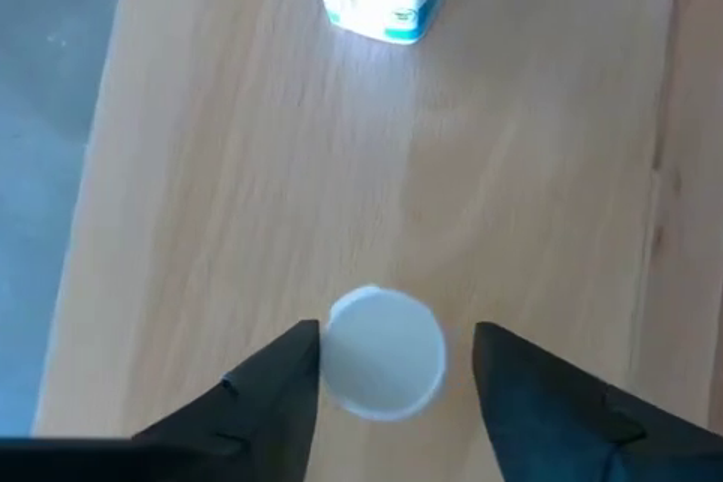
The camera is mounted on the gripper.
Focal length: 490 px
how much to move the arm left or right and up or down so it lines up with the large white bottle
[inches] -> 0.1 left, 3.0 up
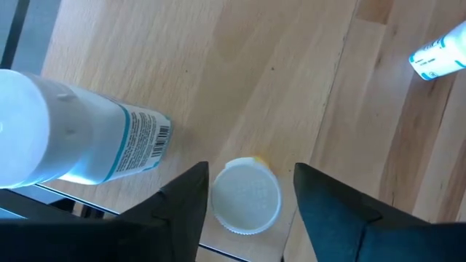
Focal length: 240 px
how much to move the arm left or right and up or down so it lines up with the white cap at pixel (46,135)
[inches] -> 2.7 left, 1.2 up
